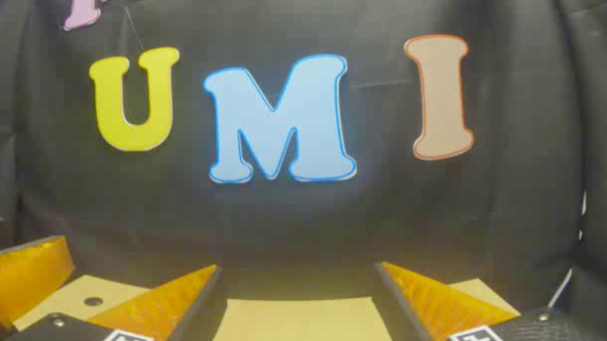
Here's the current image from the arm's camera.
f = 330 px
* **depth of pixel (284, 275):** 0.782 m.
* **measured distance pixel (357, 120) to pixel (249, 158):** 0.260 m.
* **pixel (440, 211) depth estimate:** 0.702 m.
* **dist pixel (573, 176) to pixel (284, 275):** 0.805 m.
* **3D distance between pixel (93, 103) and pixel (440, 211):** 0.971 m.
